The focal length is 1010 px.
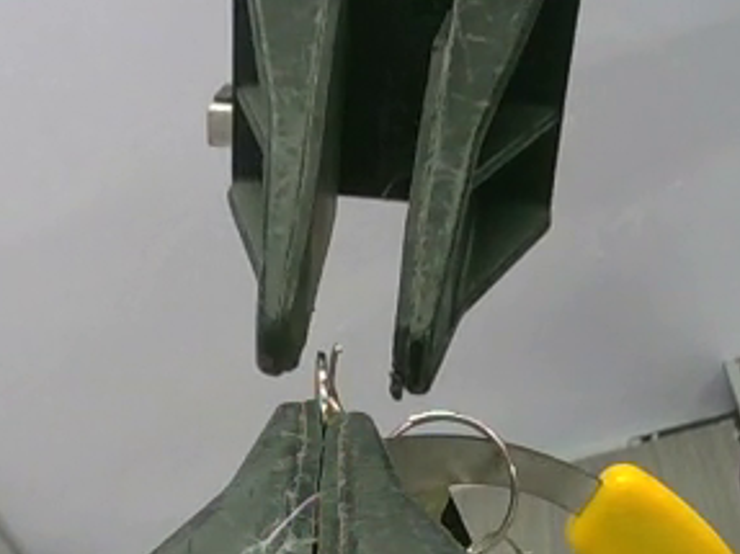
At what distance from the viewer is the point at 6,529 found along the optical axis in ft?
3.273

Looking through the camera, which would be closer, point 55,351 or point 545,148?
point 545,148

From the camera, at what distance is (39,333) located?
2.889 ft

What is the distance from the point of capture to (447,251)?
159 millimetres

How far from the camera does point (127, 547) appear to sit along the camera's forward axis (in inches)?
39.95

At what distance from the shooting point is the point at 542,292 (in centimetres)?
82.0

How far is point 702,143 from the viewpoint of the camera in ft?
2.467

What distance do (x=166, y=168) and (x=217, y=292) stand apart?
0.116 meters

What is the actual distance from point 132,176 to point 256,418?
24.8cm

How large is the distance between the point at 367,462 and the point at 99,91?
704mm

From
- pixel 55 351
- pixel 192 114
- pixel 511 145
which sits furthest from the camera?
pixel 55 351

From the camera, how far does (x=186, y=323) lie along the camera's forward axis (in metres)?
0.863

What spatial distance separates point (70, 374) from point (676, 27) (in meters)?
0.580

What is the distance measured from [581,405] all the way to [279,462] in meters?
0.779

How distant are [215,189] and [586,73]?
29.5 centimetres

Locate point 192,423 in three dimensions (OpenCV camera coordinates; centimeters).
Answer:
(-16.3, 13.5, 91.3)

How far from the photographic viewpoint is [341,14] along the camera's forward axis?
17.7 cm

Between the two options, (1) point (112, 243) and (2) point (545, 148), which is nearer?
(2) point (545, 148)

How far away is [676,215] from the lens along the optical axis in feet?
2.557

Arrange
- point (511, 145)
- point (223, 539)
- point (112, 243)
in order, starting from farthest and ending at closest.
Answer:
point (112, 243) > point (511, 145) > point (223, 539)

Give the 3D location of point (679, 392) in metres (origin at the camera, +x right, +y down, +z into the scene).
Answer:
(0.259, 0.098, 0.854)

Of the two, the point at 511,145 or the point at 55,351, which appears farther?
the point at 55,351

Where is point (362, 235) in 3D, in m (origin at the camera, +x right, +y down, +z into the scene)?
(-0.007, -0.032, 0.809)
